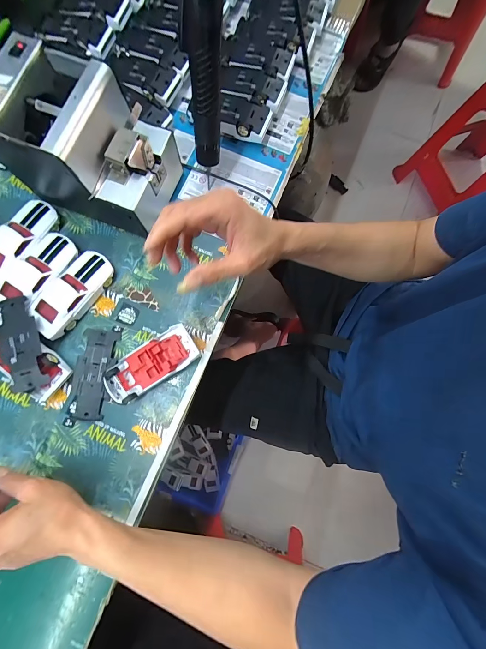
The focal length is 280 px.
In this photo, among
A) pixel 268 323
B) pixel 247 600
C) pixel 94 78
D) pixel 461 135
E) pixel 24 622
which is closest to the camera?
pixel 247 600

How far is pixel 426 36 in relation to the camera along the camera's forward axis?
3.787ft

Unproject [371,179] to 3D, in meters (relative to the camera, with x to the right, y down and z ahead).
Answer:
(0.615, -0.690, 1.353)

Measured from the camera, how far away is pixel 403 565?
0.24 m

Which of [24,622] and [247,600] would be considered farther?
[24,622]

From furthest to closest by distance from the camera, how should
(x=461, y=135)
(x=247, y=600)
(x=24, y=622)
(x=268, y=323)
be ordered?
(x=461, y=135) > (x=268, y=323) > (x=24, y=622) > (x=247, y=600)

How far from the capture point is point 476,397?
246mm

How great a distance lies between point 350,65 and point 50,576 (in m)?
1.68

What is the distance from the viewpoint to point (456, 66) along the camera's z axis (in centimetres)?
114.0

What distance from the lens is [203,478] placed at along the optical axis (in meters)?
1.01

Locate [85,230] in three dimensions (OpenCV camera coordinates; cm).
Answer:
(-24.4, -14.5, 43.9)

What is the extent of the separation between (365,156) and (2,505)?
5.480ft

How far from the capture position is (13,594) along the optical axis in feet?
1.14

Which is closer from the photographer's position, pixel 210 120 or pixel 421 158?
pixel 210 120

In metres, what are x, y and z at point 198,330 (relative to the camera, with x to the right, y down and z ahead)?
(-0.065, 0.008, 0.410)

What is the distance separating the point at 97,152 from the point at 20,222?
16.7 centimetres

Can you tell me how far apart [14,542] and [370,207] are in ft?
4.80

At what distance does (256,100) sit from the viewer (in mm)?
432

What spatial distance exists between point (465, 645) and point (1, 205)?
69.3cm

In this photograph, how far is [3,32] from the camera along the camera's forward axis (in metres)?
0.49

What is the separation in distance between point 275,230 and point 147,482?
1.149 feet

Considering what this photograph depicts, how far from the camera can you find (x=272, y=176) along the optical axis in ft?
1.49
